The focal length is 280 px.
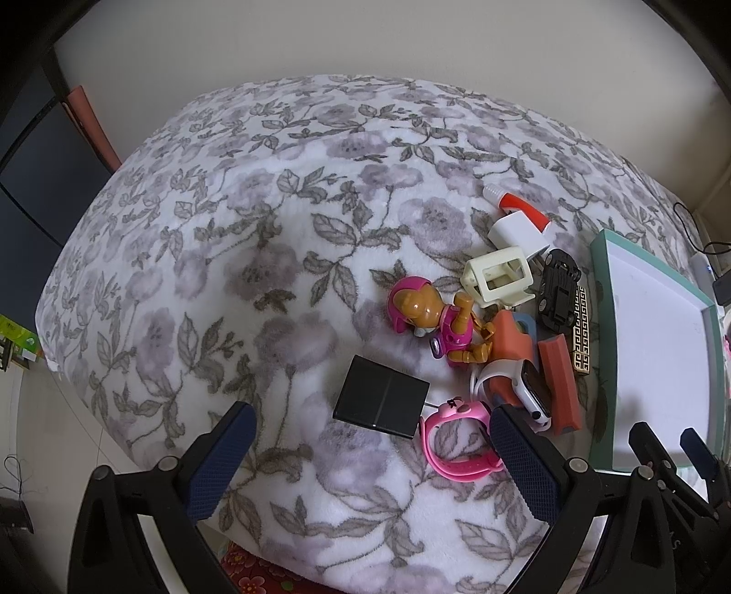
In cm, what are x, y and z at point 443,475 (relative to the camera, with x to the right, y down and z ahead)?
(4.6, 9.8, 15.4)

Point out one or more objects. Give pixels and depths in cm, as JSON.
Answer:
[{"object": "floral blanket", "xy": [274, 228], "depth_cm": 24.8}, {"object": "pink watch", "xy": [456, 438], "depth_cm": 17.6}, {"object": "black square", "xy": [381, 396], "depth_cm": 16.3}]

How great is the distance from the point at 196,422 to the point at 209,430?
1.4cm

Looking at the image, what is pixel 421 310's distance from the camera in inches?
6.85

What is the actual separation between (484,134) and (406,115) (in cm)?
11.2

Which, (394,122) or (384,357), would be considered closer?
(384,357)

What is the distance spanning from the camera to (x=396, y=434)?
0.156 metres

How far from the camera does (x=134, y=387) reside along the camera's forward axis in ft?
0.639

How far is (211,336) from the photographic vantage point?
21.1 centimetres

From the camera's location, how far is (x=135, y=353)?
0.207 metres

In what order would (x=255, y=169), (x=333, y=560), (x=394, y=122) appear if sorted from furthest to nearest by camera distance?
(x=394, y=122) → (x=255, y=169) → (x=333, y=560)

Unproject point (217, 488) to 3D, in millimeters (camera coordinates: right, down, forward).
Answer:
(-49, 53, 68)

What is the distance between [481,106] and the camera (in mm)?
334

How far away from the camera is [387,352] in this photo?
201 mm

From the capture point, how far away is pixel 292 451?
17.6 cm

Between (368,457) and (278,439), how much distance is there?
6.4cm

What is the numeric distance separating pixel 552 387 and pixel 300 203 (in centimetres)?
27.2

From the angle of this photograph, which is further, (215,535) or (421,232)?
(421,232)
